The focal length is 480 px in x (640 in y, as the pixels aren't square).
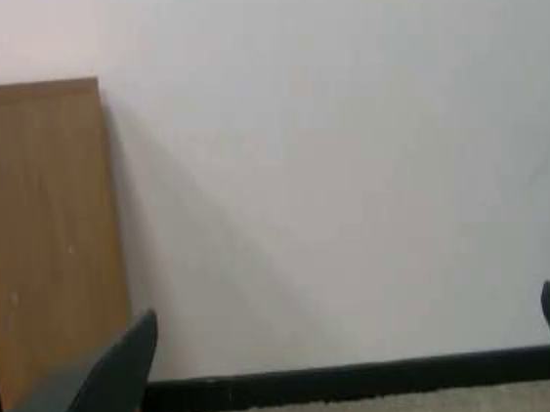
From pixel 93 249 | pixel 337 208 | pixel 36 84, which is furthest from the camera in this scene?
pixel 337 208

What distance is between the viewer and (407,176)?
2.551 feet

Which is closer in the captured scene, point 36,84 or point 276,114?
point 36,84

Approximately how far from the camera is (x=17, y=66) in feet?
2.53

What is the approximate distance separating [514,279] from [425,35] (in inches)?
13.94

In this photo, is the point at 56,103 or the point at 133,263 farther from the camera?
the point at 133,263

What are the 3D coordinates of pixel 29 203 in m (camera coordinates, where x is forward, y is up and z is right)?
(0.548, 0.001, -0.268)

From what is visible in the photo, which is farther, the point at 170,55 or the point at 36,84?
the point at 170,55

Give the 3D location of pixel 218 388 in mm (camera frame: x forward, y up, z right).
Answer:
(849, -246, -100)

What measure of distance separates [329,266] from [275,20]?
1.014ft

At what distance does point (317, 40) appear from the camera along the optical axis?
0.75 metres

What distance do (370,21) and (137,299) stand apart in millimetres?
513

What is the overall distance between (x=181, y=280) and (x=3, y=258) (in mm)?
352

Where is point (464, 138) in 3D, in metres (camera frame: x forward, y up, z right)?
(0.762, 0.083, 0.310)

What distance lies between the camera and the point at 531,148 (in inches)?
29.90

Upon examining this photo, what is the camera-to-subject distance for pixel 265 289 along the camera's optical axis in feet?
2.69

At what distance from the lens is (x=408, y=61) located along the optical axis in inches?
29.37

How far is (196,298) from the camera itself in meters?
0.83

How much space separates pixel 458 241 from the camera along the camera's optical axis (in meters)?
0.79

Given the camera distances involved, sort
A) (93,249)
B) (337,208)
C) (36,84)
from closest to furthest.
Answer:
(36,84) < (93,249) < (337,208)

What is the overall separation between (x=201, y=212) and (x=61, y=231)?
0.24 m

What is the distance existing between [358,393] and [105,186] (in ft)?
1.65

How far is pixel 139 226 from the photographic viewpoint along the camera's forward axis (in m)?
0.81
